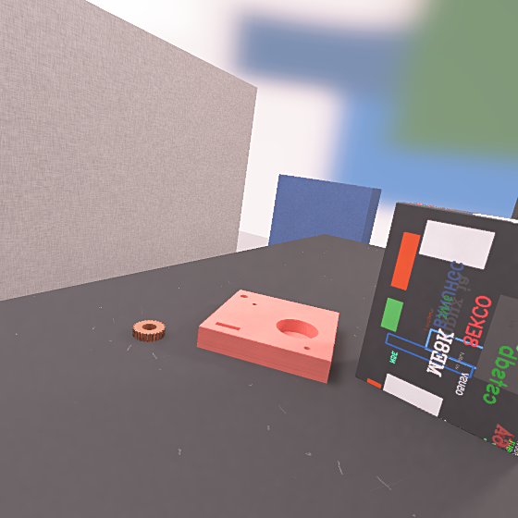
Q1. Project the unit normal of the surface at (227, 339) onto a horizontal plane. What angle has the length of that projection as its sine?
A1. 90 degrees

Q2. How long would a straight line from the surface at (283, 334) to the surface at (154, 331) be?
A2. 4.2 inches

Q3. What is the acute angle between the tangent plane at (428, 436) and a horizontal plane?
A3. 0 degrees

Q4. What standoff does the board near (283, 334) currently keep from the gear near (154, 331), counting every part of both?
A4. 1.2 inches

